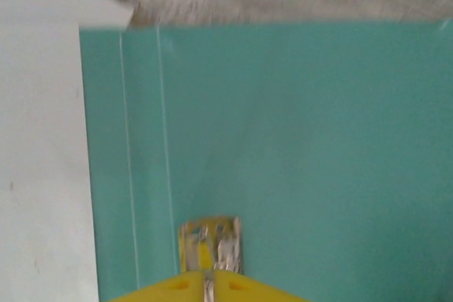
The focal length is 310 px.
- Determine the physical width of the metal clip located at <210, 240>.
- ~3.3 centimetres.
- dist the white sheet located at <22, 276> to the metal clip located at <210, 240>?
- ~9.9 centimetres.
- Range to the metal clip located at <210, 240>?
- ~16.7 centimetres.
